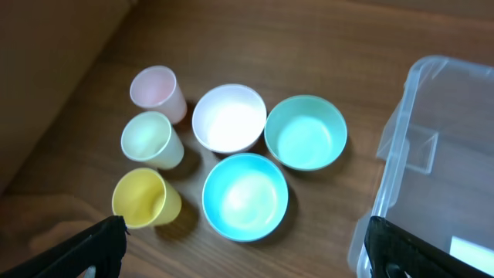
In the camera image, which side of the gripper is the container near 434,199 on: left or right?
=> right
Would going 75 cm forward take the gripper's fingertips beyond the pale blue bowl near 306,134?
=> yes
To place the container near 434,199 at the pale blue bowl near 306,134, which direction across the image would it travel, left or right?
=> left
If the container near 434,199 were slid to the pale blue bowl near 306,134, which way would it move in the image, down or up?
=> up
